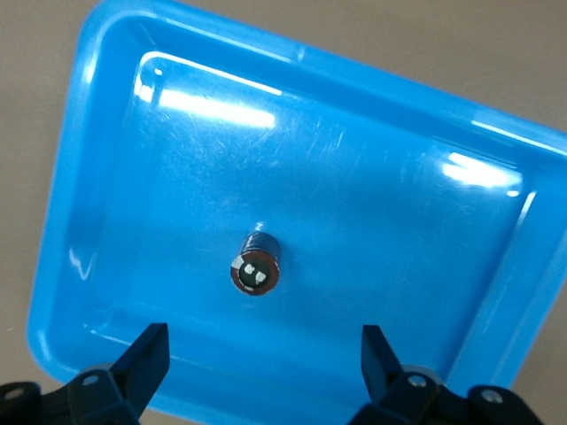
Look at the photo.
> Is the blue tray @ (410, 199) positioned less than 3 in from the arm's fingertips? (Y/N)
N
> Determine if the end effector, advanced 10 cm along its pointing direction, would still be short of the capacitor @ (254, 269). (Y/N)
N
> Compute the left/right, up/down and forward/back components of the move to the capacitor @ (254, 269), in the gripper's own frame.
0.4 in left / 1.0 in up / 2.0 in forward
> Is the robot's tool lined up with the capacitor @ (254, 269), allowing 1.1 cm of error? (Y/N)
N
